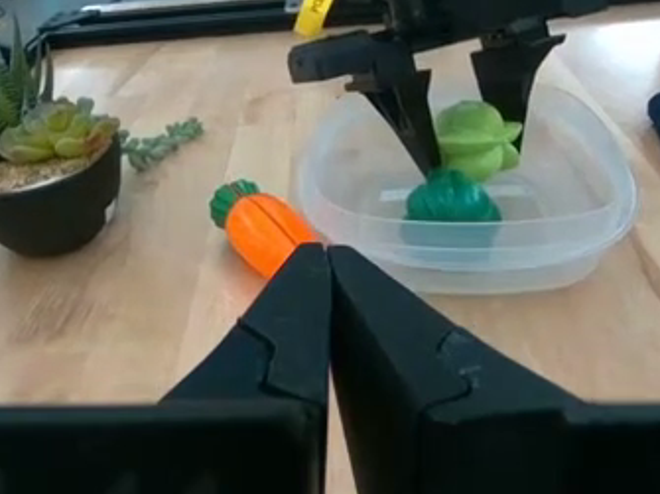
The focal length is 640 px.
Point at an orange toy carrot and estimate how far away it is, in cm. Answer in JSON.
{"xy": [264, 229], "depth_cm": 34.0}
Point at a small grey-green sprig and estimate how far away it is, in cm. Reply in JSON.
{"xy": [146, 150], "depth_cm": 48.4}
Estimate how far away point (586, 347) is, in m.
0.287
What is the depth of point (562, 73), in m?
0.546
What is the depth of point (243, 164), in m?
0.470
